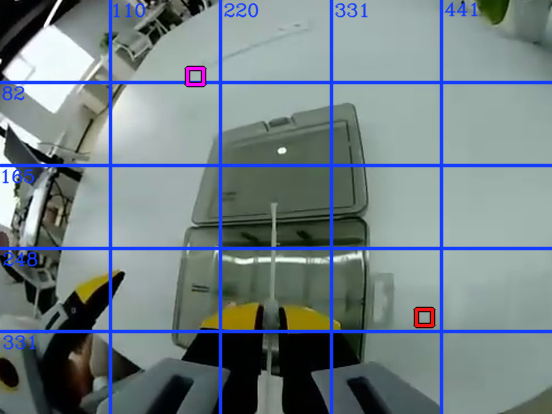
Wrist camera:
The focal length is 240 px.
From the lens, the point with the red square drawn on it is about 14.5 cm away.
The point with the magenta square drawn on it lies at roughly 43.5 cm from the camera.
